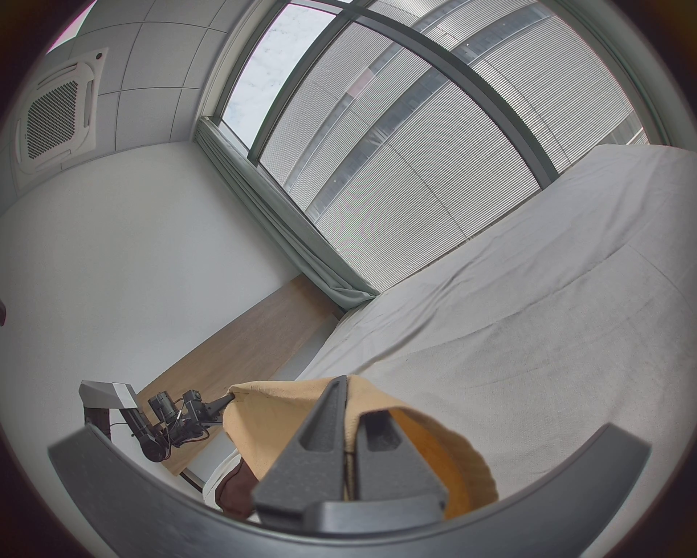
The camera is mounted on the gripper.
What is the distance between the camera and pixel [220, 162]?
Approximately 53.0 in

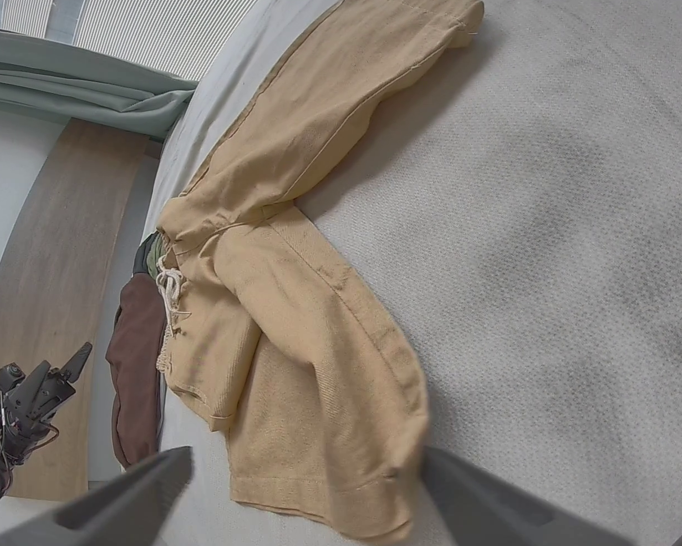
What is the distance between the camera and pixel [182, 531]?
Approximately 9.7 in

